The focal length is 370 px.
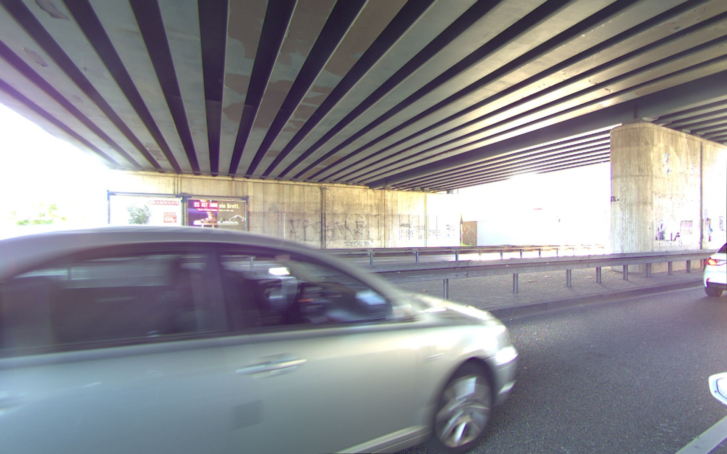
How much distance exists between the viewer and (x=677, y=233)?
13335 mm

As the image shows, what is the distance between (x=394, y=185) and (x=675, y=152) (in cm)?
2249

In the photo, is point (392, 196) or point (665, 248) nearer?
point (665, 248)

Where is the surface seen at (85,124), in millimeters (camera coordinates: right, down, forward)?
(-10309, -3710, 13666)

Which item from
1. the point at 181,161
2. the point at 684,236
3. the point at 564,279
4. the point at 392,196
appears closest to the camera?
the point at 564,279

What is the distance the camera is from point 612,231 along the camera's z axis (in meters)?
12.6

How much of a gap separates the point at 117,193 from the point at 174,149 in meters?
6.04

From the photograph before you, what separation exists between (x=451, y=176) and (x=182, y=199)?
18295 mm

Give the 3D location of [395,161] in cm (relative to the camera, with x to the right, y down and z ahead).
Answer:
(167, -379, 2152)

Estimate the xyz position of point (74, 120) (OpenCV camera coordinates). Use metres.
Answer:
(-10.24, -3.66, 13.06)

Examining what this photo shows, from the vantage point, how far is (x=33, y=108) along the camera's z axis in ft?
41.9

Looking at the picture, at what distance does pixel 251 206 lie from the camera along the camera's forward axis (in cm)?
2500

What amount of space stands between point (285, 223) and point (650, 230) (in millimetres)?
20487

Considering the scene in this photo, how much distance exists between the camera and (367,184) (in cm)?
2985

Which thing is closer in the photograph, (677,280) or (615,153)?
(677,280)

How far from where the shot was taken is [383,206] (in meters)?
30.4

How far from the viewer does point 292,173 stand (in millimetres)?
25455

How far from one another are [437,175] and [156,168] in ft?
64.7

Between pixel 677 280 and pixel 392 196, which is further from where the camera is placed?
pixel 392 196

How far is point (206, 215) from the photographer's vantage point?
2352 cm

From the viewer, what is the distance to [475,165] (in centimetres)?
2357

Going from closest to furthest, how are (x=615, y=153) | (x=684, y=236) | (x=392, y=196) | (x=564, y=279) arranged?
1. (x=564, y=279)
2. (x=615, y=153)
3. (x=684, y=236)
4. (x=392, y=196)

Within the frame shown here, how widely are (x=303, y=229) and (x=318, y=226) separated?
3.81 ft
